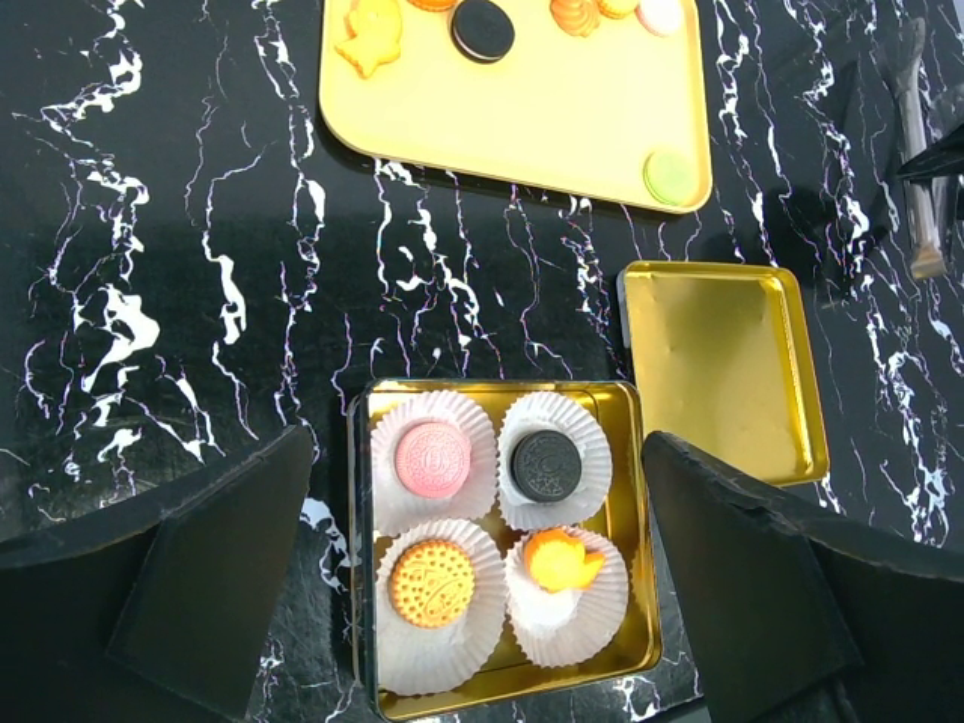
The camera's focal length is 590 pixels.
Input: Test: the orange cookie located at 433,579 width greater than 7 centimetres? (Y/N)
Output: N
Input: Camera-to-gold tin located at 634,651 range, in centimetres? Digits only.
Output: 35.1
